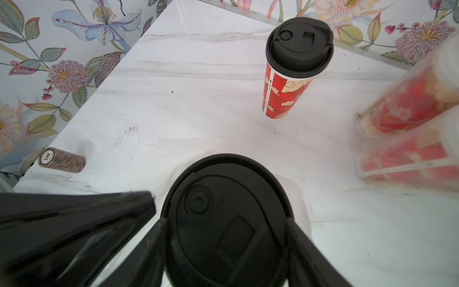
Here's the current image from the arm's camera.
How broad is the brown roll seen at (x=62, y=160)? 4.1 centimetres.
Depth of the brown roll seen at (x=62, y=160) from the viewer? 34.2 centimetres.
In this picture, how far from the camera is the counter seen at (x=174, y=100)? 41.7 centimetres.
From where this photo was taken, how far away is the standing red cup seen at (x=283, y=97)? 27.2 centimetres.
